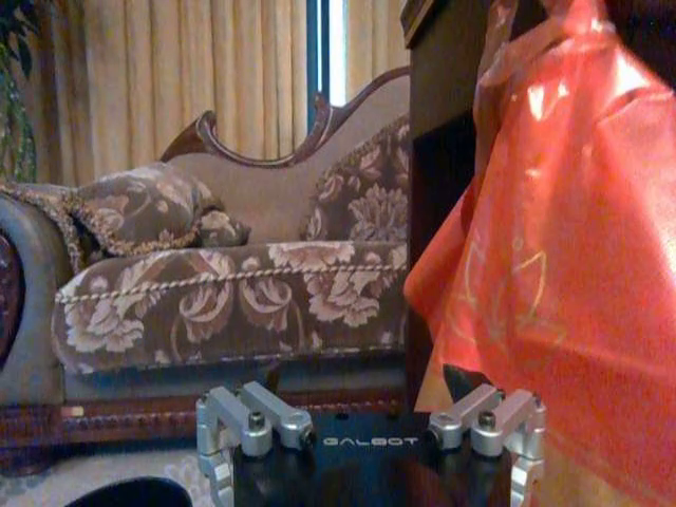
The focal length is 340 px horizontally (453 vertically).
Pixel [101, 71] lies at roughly 7.2 feet from the camera.
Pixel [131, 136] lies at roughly 7.6 feet from the camera.
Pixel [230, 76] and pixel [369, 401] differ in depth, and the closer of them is pixel [369, 401].
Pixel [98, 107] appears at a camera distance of 7.4 feet.
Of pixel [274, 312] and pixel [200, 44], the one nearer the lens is pixel [274, 312].
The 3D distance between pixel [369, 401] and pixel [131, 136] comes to 7.2 feet.
